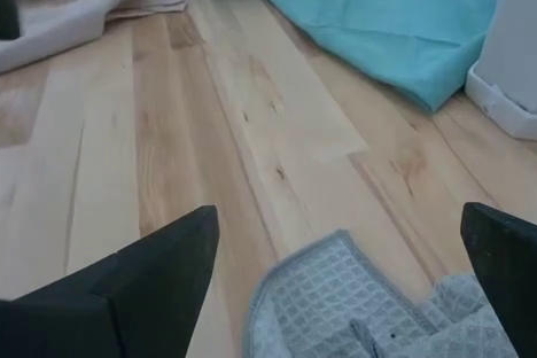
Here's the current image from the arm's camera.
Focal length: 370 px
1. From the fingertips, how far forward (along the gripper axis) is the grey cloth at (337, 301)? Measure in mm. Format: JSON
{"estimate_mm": 56}
